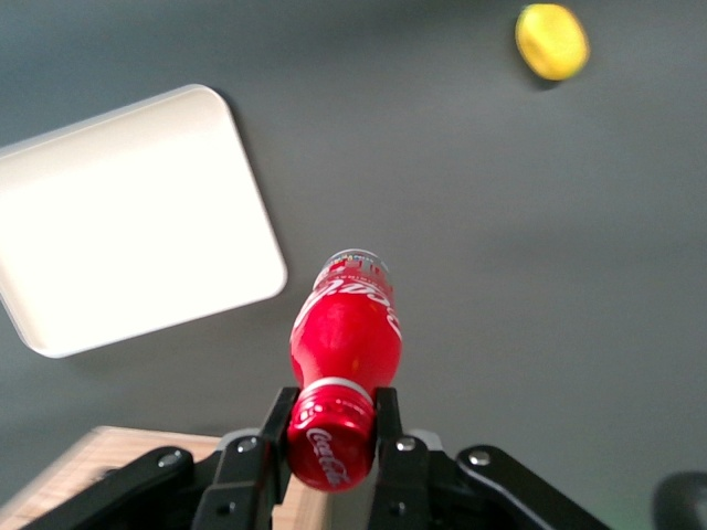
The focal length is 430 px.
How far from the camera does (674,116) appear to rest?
1.519ft

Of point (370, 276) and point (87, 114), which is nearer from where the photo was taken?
point (370, 276)

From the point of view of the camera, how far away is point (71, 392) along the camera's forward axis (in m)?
0.566

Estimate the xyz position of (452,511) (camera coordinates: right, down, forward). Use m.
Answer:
(0.021, 0.056, 0.096)

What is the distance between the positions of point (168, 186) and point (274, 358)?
0.822ft

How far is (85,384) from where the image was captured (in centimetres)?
56.3

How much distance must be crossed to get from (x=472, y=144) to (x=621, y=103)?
166 mm

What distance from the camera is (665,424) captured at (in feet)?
1.784

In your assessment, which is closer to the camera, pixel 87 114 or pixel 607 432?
pixel 87 114

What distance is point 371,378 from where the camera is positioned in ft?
0.492

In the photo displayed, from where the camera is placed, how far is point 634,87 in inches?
18.05

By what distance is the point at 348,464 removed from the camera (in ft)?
0.404

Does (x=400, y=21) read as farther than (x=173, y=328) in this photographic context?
No

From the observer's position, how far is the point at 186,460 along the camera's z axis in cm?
10.4

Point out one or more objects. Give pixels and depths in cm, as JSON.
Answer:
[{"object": "bottle", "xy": [346, 331], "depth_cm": 16.1}]

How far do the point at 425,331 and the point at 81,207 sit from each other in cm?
45.0

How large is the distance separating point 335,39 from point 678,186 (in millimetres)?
421

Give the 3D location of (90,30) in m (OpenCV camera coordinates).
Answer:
(-0.300, -0.263, 0.471)
